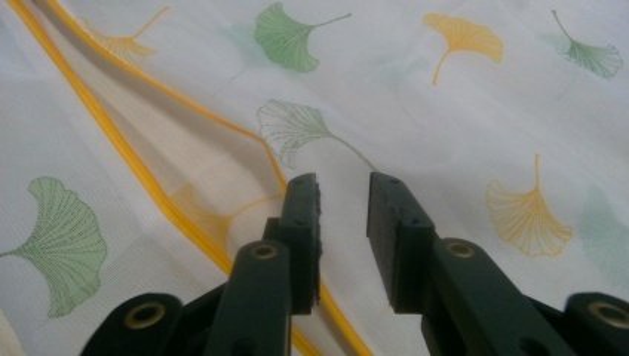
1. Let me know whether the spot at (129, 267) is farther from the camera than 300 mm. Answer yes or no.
No.
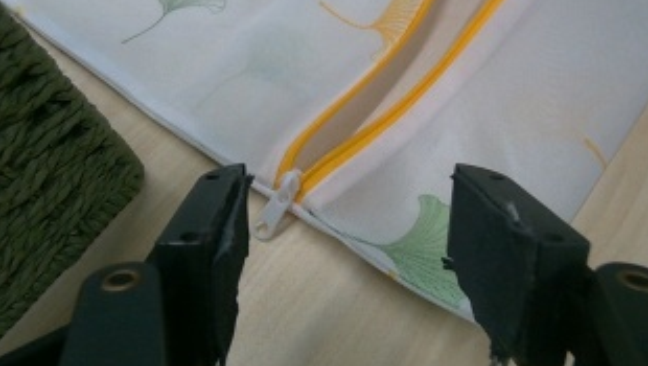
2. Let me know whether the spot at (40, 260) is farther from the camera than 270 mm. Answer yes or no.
No.
